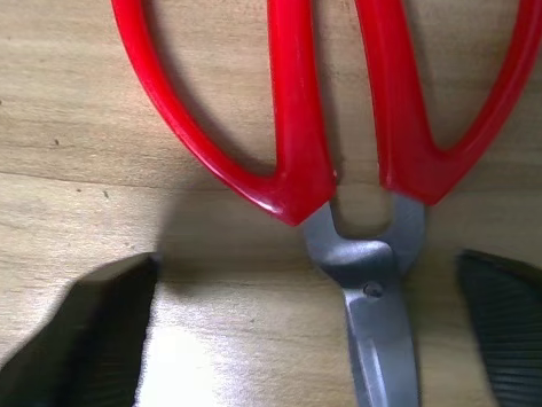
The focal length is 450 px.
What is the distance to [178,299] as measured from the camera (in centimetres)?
10.5

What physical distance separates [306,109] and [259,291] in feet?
0.138

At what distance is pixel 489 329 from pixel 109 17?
4.04 inches

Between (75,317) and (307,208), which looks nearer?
(75,317)

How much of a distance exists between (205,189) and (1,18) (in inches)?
2.40

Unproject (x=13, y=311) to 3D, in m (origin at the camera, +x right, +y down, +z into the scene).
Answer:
(-0.063, 0.026, 0.107)

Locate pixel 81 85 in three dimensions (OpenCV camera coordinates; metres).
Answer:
(-0.043, -0.027, 0.103)

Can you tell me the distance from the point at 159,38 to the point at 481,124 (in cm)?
7.2

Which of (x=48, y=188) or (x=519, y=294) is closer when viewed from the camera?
(x=519, y=294)

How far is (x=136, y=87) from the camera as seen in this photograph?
10.2 cm

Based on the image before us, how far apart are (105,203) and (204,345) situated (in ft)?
0.134

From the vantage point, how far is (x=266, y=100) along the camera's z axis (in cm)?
10.2

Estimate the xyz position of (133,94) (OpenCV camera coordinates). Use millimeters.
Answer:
(-31, -24, 102)

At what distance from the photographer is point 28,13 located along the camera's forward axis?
0.338 ft

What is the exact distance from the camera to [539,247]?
101 mm

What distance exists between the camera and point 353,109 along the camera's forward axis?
0.331 feet

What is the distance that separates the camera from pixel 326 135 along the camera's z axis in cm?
9.8

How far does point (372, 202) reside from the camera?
10.1 centimetres

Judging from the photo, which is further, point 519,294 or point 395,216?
point 395,216

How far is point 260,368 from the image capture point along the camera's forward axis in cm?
10.6

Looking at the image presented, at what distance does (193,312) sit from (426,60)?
0.255ft
